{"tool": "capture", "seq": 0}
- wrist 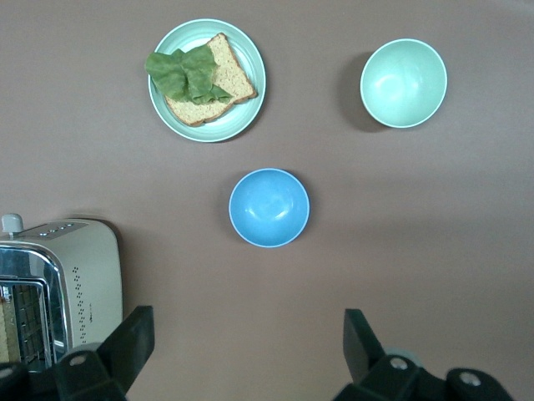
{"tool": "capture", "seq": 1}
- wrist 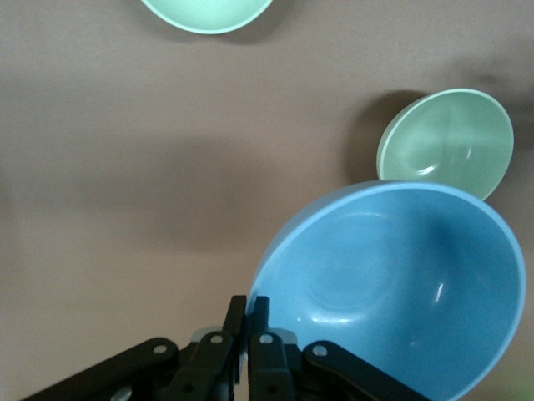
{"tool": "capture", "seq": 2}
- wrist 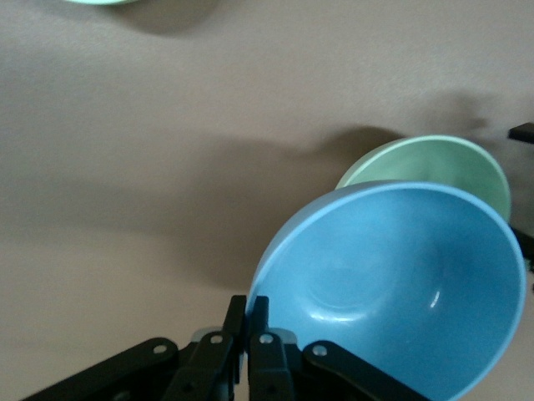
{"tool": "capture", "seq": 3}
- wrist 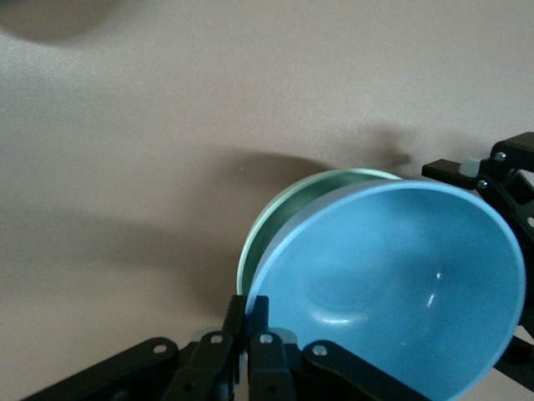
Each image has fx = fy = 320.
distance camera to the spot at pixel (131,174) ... 21.2 centimetres
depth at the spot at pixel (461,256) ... 16.3 centimetres
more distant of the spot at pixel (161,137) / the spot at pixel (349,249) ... the spot at pixel (161,137)
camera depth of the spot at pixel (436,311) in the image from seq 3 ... 17.7 centimetres
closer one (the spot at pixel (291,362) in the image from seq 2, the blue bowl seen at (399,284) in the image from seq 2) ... the spot at pixel (291,362) in the image from seq 2
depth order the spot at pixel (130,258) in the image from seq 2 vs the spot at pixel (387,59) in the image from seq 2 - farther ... the spot at pixel (130,258) in the image from seq 2
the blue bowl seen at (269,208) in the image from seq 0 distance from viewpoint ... 58.4 centimetres
